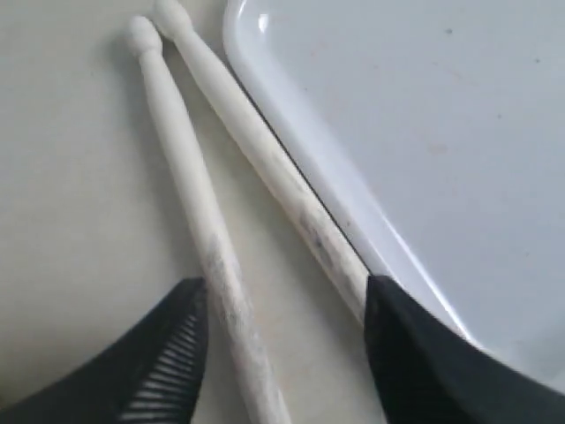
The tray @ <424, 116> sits 173 mm from the camera.
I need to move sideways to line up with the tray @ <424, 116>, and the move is 55 mm to the right.
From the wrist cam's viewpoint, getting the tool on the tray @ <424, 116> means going up.
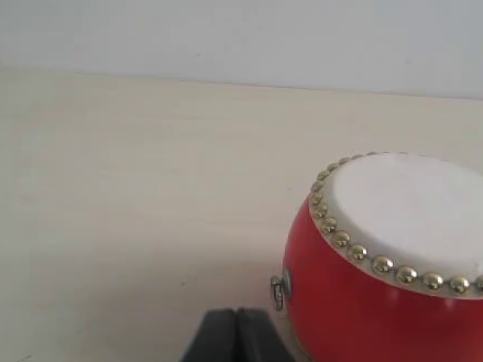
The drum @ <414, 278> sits 235 mm from the camera.
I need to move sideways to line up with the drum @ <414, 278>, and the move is 78 mm to the right.
